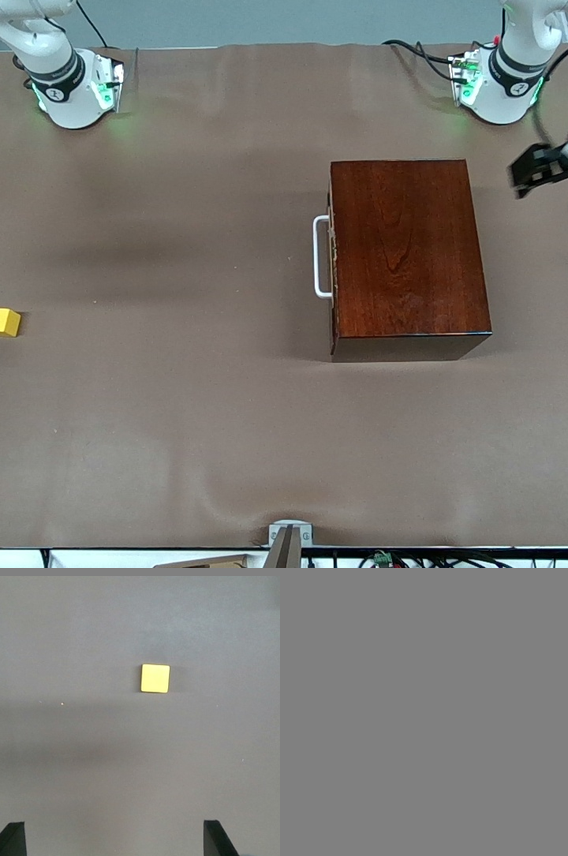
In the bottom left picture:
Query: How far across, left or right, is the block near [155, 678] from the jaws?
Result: 0.052 metres right
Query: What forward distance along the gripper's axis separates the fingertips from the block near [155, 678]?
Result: 0.407 metres
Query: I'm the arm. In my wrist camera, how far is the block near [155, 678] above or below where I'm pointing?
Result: 0.083 metres up
